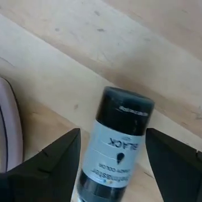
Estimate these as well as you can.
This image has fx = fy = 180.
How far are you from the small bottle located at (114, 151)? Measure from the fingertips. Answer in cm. approx 1.0 cm
